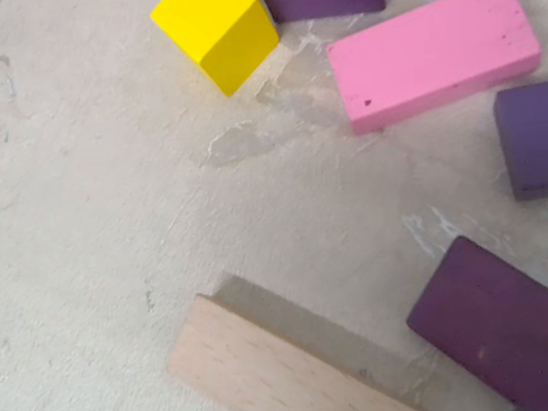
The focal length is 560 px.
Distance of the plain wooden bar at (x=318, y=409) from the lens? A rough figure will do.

The depth is 16 centimeters.

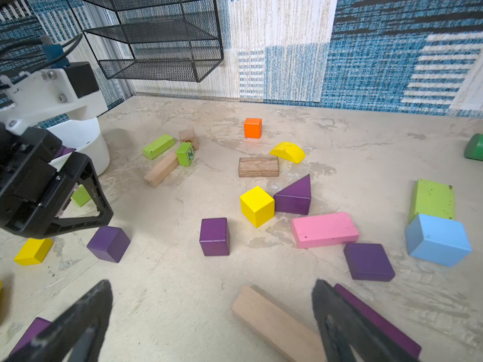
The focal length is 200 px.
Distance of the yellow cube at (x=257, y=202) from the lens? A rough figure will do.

The depth is 24 centimeters.

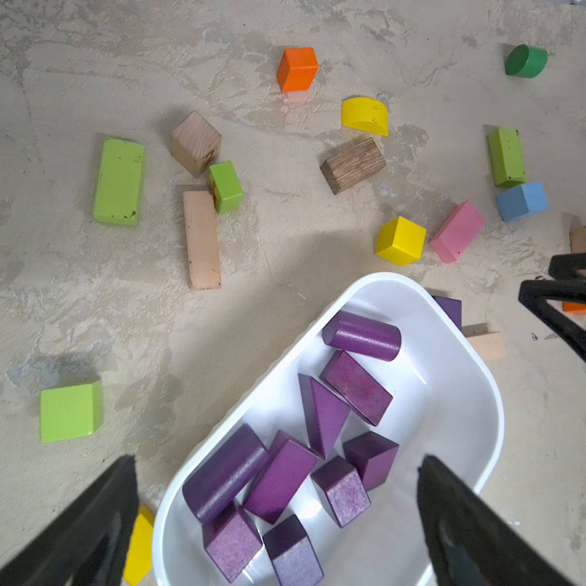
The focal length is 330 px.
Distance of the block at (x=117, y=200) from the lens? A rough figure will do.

The depth is 24 centimeters.

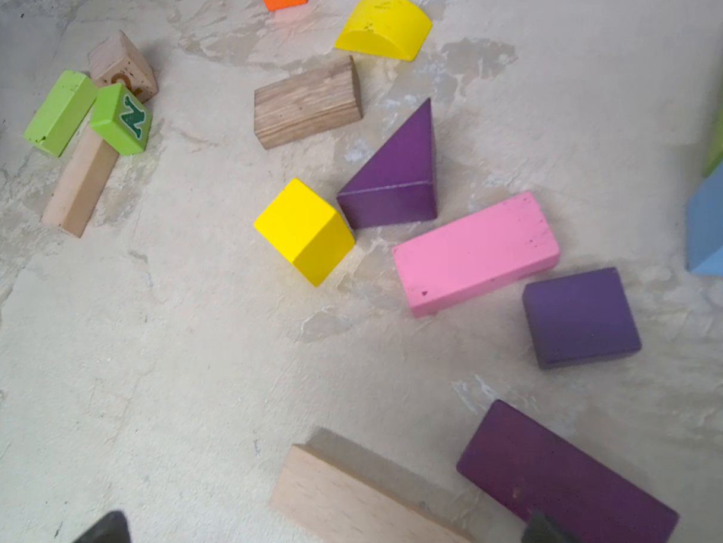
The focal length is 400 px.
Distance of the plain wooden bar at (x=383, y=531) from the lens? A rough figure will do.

The depth is 15 centimeters.

